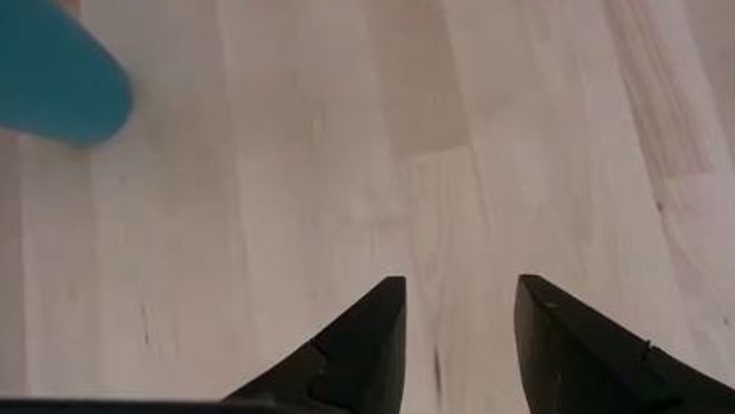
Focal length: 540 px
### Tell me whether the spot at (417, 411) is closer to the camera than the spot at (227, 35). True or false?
true

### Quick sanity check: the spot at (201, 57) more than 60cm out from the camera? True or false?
false

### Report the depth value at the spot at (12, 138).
Its depth is about 36.0cm.

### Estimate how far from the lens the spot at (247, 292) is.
Approximately 31.4cm.

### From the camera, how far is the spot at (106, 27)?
Its depth is about 36.5cm.

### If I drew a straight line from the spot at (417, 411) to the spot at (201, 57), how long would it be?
Estimated: 25.2cm.

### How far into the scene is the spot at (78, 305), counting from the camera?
The spot at (78, 305) sits about 33.1cm away.

